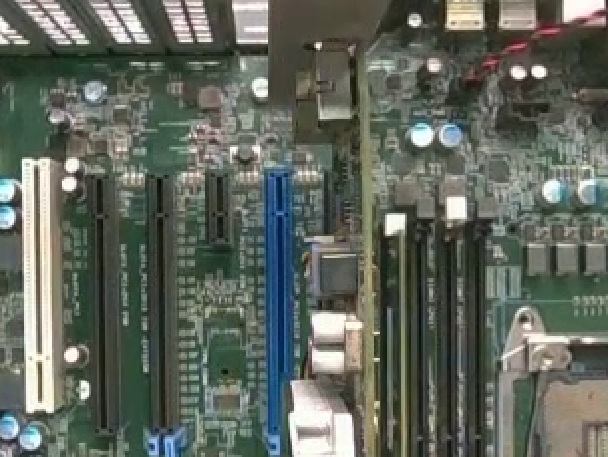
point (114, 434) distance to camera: 27 centimetres
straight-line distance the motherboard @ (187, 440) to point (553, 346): 13 centimetres
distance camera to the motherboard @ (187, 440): 27 centimetres
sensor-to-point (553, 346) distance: 27 centimetres
